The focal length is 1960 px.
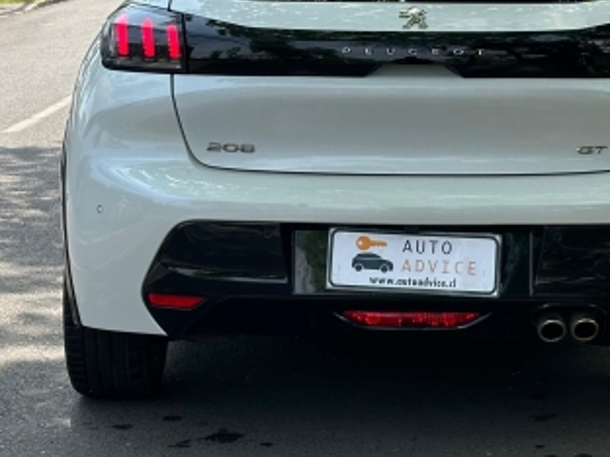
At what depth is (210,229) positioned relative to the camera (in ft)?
17.0

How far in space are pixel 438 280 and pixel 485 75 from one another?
0.55 m

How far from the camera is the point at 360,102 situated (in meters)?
5.12

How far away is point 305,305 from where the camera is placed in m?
5.19

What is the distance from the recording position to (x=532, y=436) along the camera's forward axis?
5531mm

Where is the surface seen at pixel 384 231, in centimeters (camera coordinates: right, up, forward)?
(21, -1, 511)

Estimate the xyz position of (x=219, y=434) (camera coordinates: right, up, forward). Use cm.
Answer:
(-24, -58, 557)

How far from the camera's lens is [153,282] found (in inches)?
208

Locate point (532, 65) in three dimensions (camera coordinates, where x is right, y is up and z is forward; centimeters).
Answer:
(60, 43, 510)

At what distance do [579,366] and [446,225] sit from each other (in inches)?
58.0

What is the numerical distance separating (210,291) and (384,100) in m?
0.69

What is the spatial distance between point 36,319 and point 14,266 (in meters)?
1.05

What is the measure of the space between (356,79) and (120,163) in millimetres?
696

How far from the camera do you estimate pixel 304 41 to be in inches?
202

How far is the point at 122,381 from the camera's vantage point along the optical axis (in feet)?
19.0

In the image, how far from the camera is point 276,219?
513 centimetres

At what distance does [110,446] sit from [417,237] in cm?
108

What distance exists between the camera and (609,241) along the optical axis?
5.11 meters
